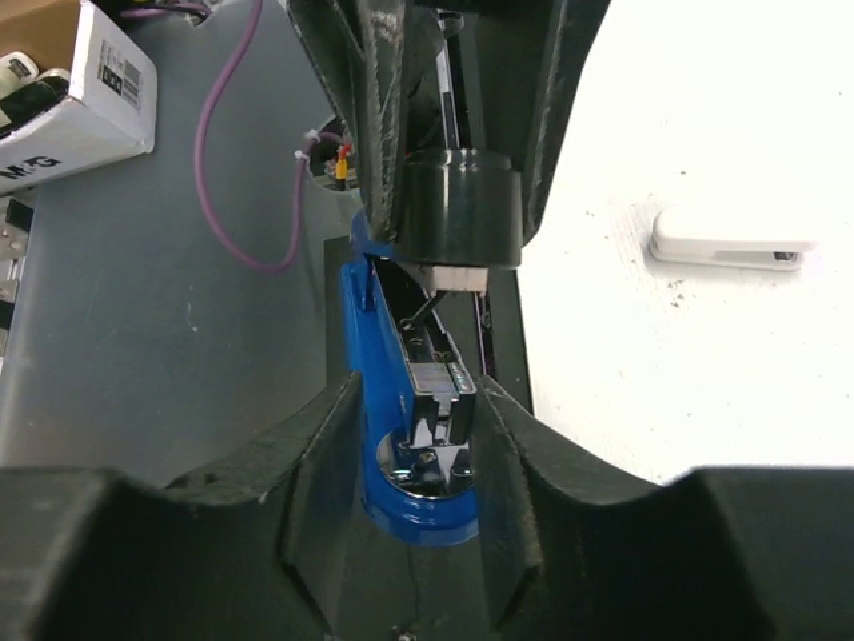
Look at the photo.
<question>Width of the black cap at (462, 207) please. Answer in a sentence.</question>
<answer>I'd say 2.5 cm.</answer>
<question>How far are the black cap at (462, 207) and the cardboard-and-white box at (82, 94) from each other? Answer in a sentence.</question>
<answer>That's roughly 55.2 cm.</answer>
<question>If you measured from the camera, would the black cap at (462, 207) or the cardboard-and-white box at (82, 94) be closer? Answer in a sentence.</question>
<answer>That would be the black cap.</answer>
